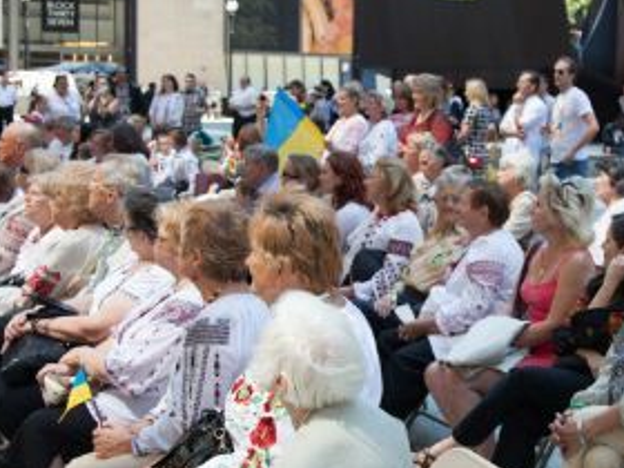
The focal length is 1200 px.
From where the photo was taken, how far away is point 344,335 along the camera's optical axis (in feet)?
8.79

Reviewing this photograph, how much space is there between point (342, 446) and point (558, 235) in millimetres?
2746

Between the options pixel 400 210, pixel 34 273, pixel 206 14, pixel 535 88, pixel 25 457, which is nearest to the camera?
pixel 25 457

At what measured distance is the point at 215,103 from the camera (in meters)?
46.8

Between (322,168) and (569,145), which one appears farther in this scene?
(569,145)

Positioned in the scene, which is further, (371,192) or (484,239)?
(371,192)

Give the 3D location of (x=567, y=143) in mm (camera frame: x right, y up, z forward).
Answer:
(2514, 891, 11618)

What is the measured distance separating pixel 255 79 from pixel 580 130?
48431 millimetres

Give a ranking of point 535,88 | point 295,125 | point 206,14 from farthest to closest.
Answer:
point 206,14 > point 535,88 > point 295,125

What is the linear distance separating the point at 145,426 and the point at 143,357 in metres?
0.37

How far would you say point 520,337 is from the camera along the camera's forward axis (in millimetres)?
4938

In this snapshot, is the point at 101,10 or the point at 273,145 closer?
the point at 273,145

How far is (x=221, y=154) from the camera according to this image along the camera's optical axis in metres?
14.4

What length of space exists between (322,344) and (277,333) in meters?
0.14

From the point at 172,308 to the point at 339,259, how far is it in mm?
841

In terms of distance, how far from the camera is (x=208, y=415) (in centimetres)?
350

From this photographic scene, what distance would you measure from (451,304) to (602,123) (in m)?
12.1

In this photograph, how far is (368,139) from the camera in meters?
11.1

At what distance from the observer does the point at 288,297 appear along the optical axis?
9.24 ft

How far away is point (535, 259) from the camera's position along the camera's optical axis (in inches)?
208

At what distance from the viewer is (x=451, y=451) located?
10.2ft

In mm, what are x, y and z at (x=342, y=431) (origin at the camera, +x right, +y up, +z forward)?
(66, -425, 2602)

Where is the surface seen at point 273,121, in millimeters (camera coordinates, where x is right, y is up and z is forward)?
(-323, 950, 10172)
